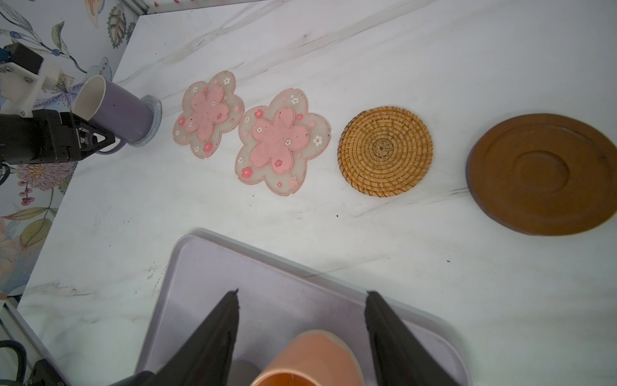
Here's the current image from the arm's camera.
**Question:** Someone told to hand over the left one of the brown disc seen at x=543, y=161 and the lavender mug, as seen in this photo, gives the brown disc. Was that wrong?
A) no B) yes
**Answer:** B

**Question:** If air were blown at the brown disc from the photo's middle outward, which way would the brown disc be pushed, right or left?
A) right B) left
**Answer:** A

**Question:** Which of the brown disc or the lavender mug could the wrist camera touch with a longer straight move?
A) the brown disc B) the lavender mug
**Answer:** B

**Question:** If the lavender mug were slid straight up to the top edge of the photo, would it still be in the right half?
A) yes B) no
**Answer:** B

